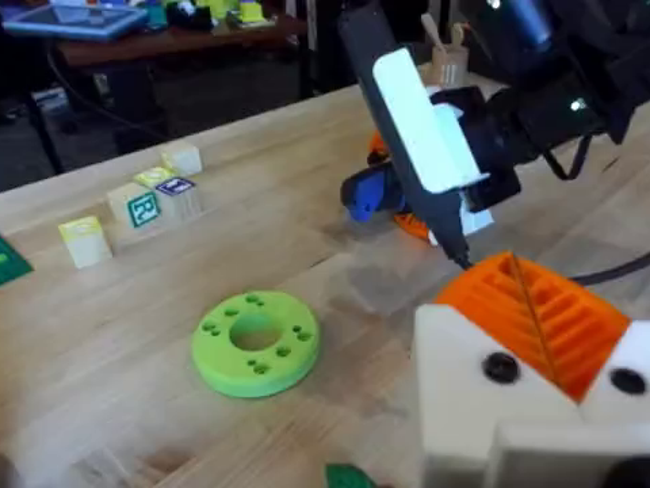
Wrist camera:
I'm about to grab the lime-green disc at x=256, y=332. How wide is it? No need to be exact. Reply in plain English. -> Around 9 centimeters, I'd say.
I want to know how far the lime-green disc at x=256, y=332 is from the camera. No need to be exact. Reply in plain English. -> About 38 centimeters.
